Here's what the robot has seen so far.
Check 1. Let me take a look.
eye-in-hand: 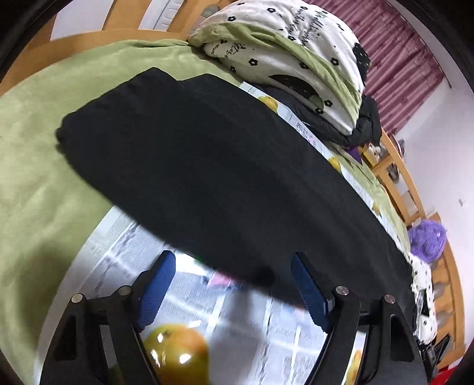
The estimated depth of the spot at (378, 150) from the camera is 1467 mm.
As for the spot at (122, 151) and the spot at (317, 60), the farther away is the spot at (317, 60).
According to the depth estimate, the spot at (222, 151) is 172 mm from the camera.
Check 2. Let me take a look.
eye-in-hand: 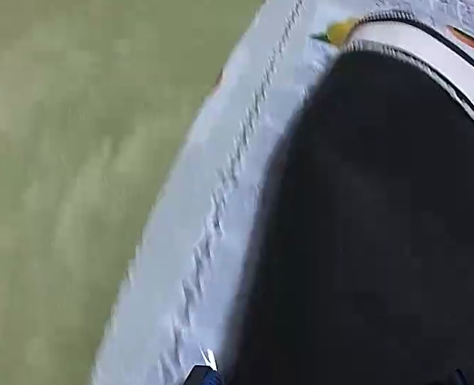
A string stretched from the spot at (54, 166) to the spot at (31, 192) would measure 16 mm.
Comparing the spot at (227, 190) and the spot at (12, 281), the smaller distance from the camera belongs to the spot at (12, 281).
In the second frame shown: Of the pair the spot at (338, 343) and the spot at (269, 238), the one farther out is the spot at (269, 238).
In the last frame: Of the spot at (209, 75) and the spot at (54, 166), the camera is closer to the spot at (54, 166).
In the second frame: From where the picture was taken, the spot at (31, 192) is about 153 mm away.
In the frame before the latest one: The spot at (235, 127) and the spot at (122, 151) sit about 131 mm from each other.
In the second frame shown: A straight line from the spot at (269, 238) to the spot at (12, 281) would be 94 mm long.
